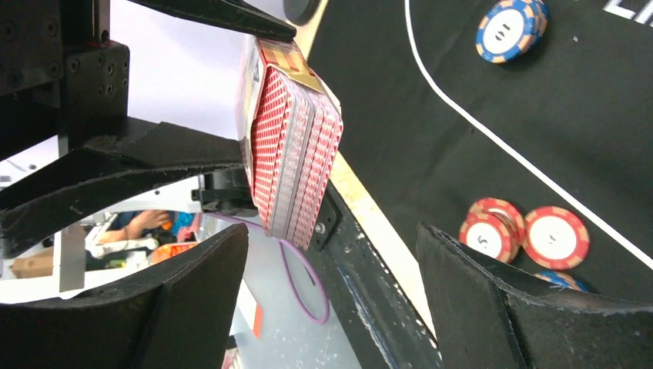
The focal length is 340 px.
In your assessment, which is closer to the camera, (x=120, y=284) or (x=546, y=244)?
(x=120, y=284)

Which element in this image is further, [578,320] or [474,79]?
[474,79]

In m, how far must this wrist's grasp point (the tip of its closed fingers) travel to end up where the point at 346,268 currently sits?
0.260

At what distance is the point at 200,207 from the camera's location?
38.5 cm

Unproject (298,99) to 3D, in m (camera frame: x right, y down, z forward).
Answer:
(-0.011, -0.029, 0.107)

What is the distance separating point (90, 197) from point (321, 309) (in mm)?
351

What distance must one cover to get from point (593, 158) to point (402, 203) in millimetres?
161

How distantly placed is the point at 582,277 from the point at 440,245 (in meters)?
0.147

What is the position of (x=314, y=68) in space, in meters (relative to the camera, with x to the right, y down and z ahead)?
(-0.025, -0.168, 0.467)

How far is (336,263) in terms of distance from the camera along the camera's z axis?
41.1cm

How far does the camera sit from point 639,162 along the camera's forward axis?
0.178 metres

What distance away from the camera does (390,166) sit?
13.44 inches

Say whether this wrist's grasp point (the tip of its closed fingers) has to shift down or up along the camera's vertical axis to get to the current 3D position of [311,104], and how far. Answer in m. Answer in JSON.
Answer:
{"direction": "up", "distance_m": 0.054}

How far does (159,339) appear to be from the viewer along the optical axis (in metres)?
0.074

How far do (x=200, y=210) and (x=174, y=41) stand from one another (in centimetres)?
33.9

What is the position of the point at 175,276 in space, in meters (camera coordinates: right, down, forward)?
(-0.040, 0.022, 0.085)

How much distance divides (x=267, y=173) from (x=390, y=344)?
27.5cm

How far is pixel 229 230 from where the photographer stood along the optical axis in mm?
128

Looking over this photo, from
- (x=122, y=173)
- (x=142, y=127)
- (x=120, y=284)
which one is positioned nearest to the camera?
(x=120, y=284)

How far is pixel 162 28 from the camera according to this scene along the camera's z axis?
1.765 feet

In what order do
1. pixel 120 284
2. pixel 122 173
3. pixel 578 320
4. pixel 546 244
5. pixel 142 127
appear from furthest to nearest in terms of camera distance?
1. pixel 546 244
2. pixel 142 127
3. pixel 122 173
4. pixel 120 284
5. pixel 578 320

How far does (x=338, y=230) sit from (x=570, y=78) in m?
0.278

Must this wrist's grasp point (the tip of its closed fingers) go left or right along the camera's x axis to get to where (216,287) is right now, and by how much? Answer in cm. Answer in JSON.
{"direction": "left", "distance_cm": 3.6}

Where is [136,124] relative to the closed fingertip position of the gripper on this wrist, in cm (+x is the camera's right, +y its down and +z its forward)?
(-10.6, -6.1, 3.4)

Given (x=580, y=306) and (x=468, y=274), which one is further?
(x=468, y=274)

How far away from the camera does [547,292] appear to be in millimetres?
75

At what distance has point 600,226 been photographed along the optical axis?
7.59 inches
